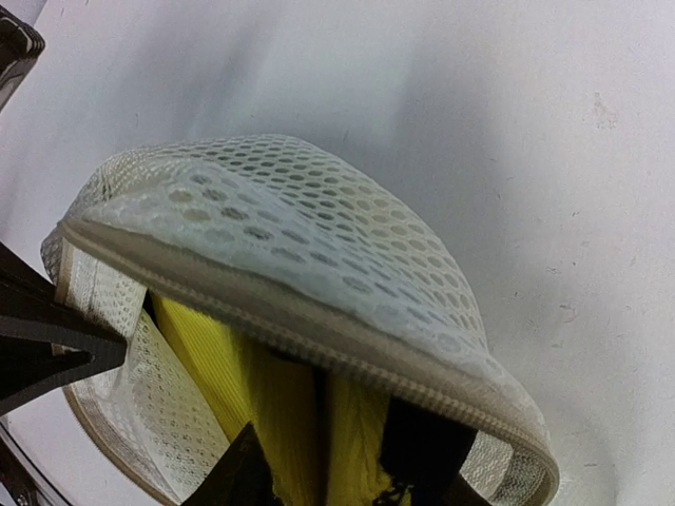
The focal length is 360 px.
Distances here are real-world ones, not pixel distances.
How distant is the point at [591, 485] from the point at [35, 297]? Round it.
Answer:
~26 cm.
Say the depth of the point at [401, 125]. Round it.
Answer:
~17 cm.
Estimate the true distance between the point at [401, 125] and the point at [507, 144]. Round it.
Answer:
~5 cm.
Taking 5 cm as the threshold, is the point at [35, 297] beyond it from the camera? Answer yes or no.
Answer:
Yes.
